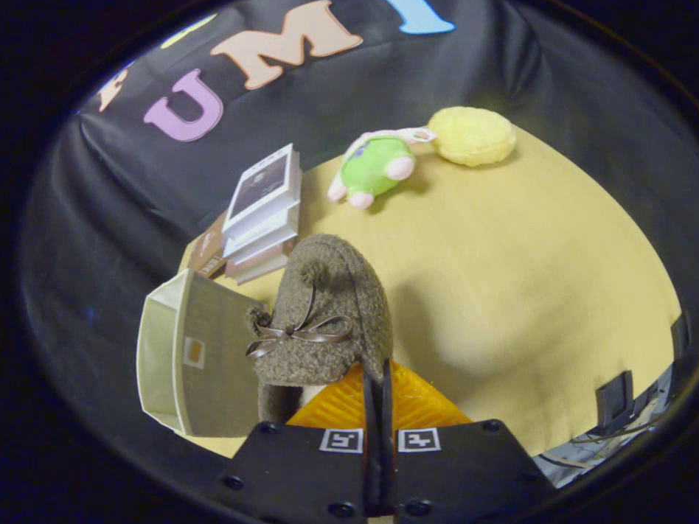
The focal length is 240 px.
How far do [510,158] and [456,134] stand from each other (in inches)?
4.96

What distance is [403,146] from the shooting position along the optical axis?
0.353 m

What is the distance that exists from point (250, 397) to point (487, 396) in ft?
1.025

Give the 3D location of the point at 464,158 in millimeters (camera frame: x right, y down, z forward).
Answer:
(194, -212, 353)

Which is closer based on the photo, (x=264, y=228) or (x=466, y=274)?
(x=466, y=274)

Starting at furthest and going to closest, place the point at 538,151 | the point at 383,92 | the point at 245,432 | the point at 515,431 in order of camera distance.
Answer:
the point at 383,92 → the point at 538,151 → the point at 245,432 → the point at 515,431

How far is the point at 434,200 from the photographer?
381 millimetres

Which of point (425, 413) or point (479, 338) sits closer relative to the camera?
point (425, 413)

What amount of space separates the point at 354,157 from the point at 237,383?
1.445ft

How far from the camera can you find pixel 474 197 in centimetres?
34.6

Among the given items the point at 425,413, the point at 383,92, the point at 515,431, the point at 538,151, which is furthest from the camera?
the point at 383,92

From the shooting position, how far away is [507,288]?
0.834ft

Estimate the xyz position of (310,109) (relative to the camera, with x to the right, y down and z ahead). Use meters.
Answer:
(-0.144, -0.550, 0.611)

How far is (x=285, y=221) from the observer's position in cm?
40.5

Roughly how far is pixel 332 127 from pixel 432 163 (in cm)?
43.2

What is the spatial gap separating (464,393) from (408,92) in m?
0.840

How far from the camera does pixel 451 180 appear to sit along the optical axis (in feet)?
1.269

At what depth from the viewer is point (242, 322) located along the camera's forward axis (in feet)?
1.126

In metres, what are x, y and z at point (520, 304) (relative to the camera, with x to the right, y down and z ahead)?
(0.206, 0.058, 0.236)

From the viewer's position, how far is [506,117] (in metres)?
0.531

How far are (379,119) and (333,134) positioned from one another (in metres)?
0.159

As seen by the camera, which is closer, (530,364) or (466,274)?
(530,364)

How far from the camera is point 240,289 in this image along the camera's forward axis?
0.491 m
